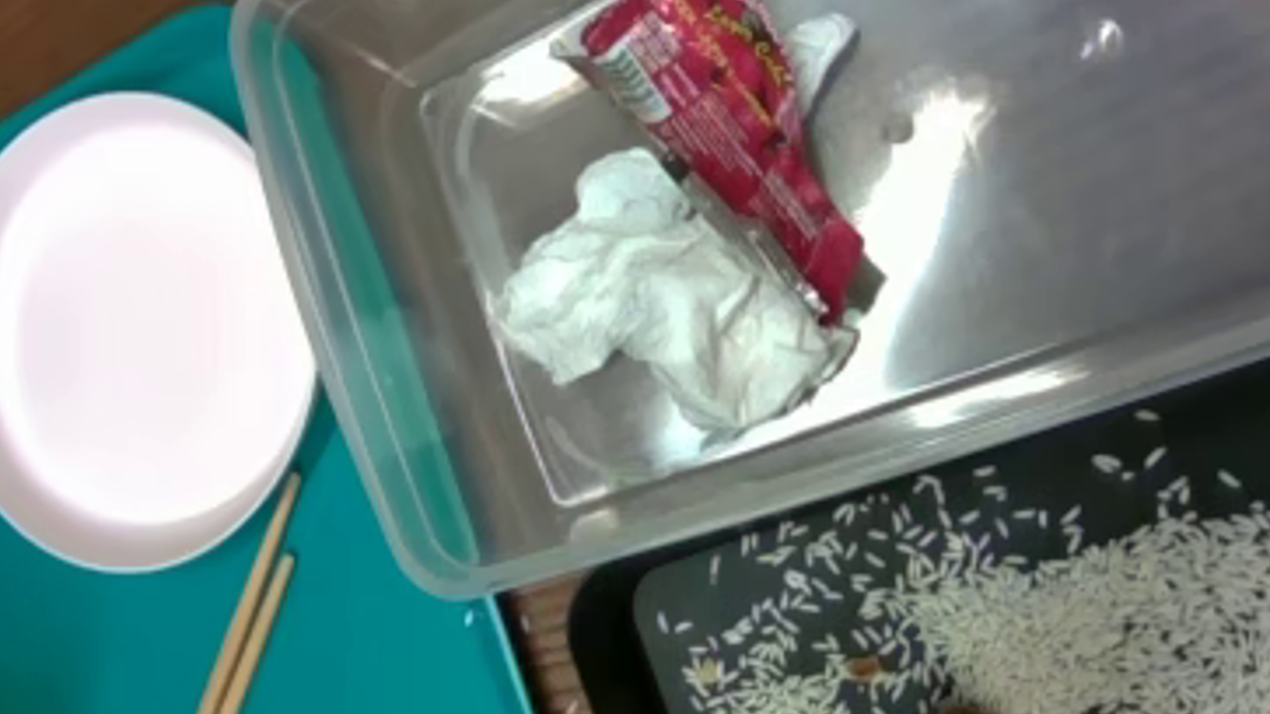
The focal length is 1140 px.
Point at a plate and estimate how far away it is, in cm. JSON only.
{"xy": [127, 376], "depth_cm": 46.4}
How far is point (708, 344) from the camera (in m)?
0.329
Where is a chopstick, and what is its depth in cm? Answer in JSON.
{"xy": [260, 600], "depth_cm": 44.4}
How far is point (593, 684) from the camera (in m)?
0.385
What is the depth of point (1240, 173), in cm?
31.3
